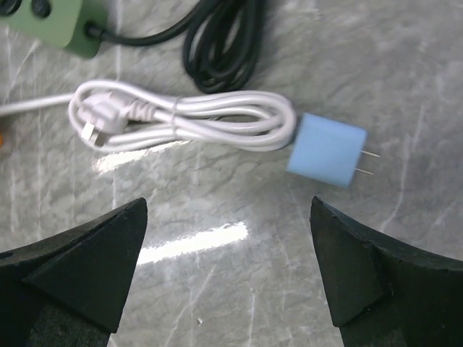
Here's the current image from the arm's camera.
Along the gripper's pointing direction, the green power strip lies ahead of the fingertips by 134 mm.
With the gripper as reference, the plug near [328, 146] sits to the right.
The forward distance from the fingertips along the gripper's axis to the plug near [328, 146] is 50 mm.
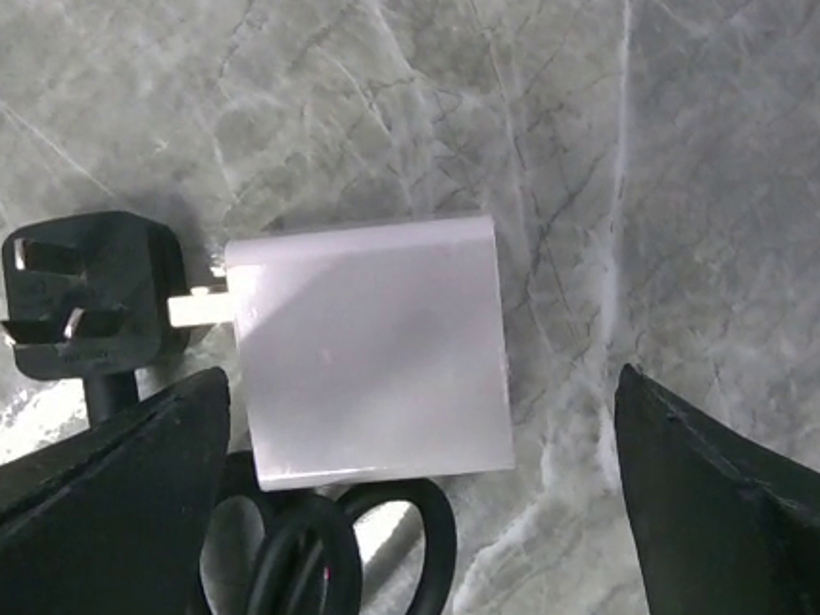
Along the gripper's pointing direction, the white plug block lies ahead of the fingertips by 12 mm.
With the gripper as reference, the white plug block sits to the left.
